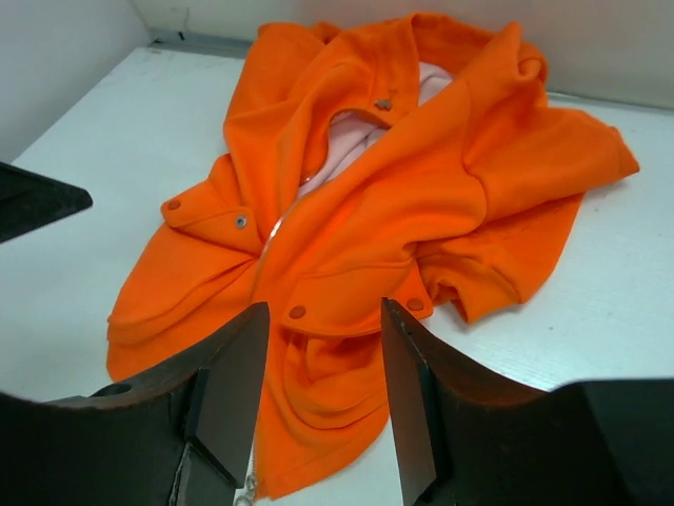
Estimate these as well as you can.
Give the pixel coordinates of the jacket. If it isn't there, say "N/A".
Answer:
316,411
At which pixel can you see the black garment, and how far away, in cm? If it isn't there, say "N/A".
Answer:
N/A
